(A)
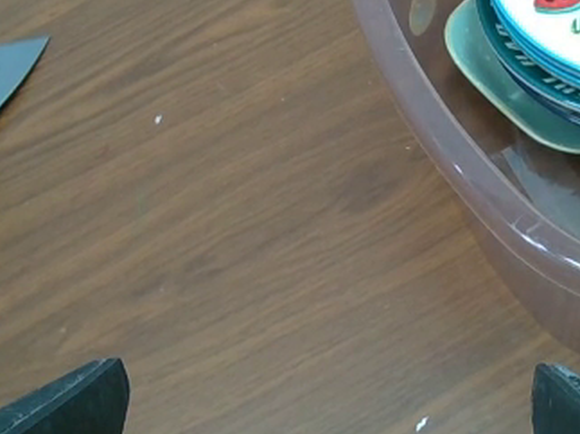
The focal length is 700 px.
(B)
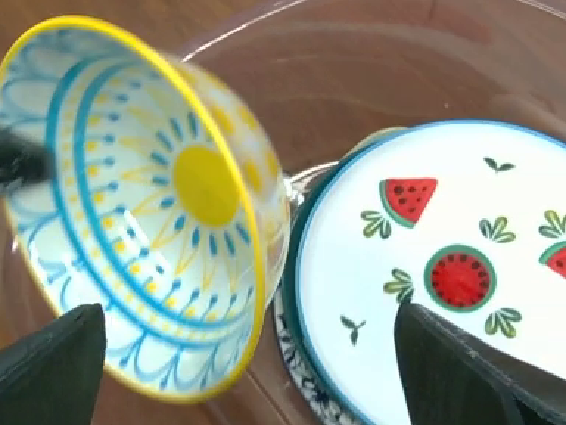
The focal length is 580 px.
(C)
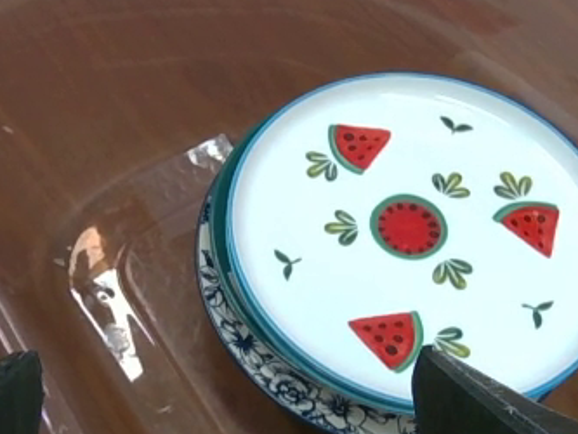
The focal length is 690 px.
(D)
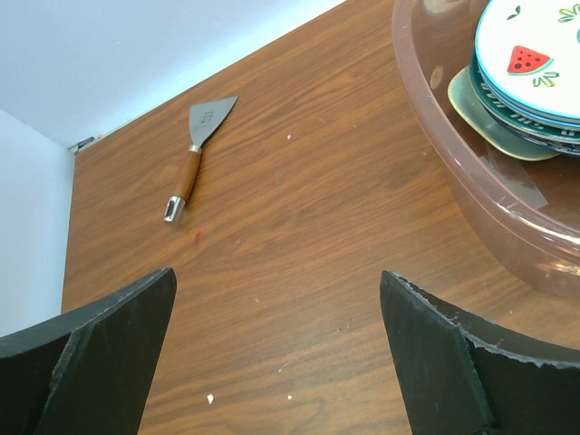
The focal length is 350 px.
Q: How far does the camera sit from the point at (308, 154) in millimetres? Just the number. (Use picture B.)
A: 452
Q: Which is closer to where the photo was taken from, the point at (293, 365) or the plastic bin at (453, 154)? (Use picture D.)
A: plastic bin at (453, 154)
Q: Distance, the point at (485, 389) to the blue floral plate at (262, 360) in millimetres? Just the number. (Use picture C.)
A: 240
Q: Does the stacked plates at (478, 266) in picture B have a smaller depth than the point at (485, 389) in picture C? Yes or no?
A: no
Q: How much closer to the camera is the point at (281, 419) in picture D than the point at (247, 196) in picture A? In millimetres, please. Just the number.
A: 116
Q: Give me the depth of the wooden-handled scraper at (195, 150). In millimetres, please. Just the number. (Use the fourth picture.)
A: 504
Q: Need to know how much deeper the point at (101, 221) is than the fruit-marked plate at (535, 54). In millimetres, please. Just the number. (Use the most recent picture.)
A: 233
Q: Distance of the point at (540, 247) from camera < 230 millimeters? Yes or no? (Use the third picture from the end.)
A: no
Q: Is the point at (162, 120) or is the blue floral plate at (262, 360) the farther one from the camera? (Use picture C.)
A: point at (162, 120)
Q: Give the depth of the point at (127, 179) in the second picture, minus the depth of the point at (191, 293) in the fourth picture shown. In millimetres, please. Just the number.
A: -203
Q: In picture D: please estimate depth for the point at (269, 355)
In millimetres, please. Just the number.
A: 354
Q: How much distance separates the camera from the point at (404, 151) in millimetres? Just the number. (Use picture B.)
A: 375
